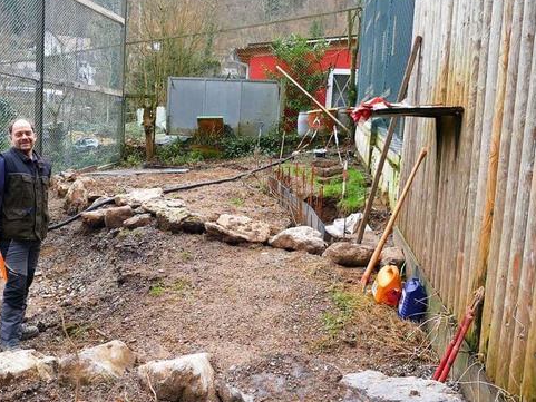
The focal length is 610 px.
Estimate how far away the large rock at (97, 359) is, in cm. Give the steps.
Endpoints: (58, 376), (134, 354)
Actual size ≈ 39.5 cm
Size in the image = √((134 − 58)² + (376 − 354)²) = 79 px
Depth = focal length × actual size / size in the image = 610 × 39.5 / 79 = 305.0 cm
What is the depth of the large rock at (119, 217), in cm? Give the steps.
Endpoints: (104, 215), (134, 215)
Actual size ≈ 31.7 cm
Size in the image = 134 − 104 = 30 px
Depth = focal length × actual size / size in the image = 610 × 31.7 / 30 = 644.6 cm
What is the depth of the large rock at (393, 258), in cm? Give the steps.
Endpoints: (380, 258), (405, 258)
Actual size ≈ 18.4 cm
Size in the image = 405 − 380 = 25 px
Depth = focal length × actual size / size in the image = 610 × 18.4 / 25 = 449.0 cm
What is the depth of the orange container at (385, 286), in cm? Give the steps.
Endpoints: (390, 264), (390, 307)
Actual size ≈ 28.0 cm
Size in the image = 307 − 264 = 43 px
Depth = focal length × actual size / size in the image = 610 × 28.0 / 43 = 397.2 cm
